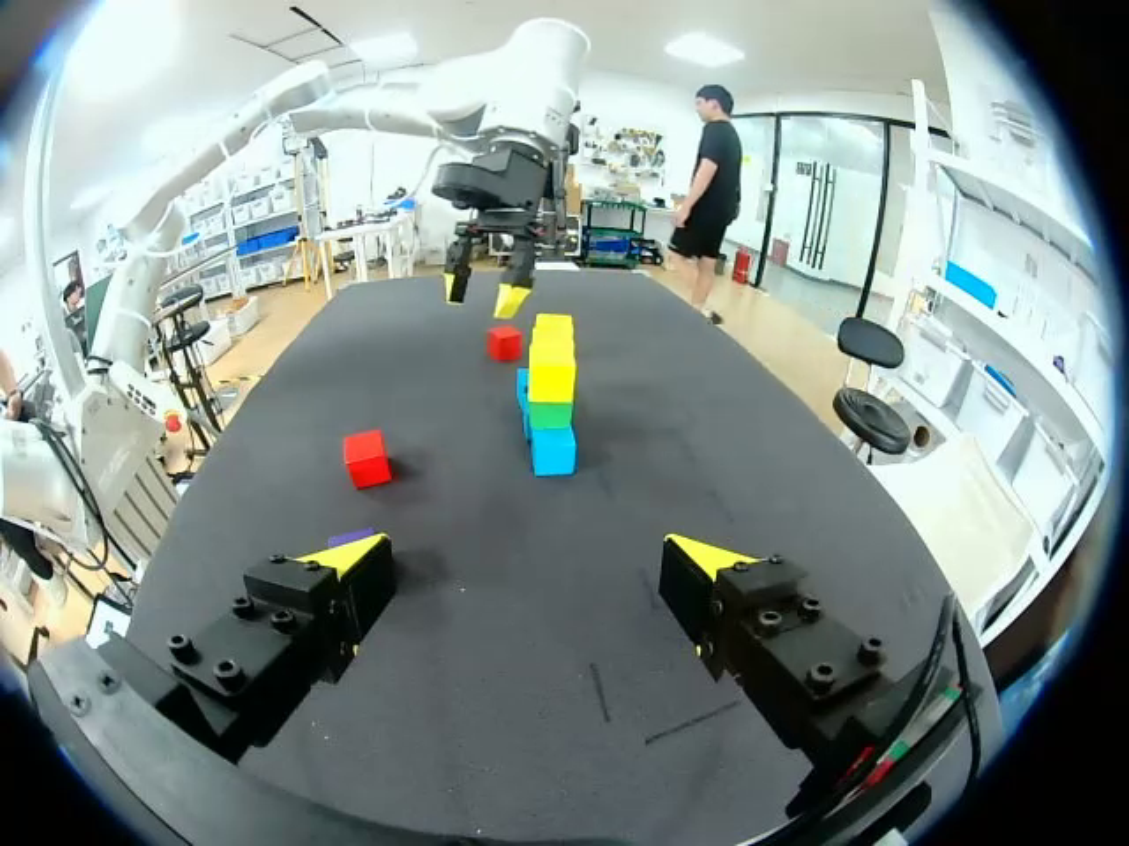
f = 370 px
Operator: Cutting the print down the middle and keeping only the right piece, would you still have most of the red cube seen at (x=366, y=459)?
Robot: No.
Operator: With image x growing to the right, if the target is the blue cube seen at (x=554, y=445) and the gripper is at the red cube seen at (x=366, y=459), is the error (target x minus gripper x) negative or positive?
Robot: Positive.
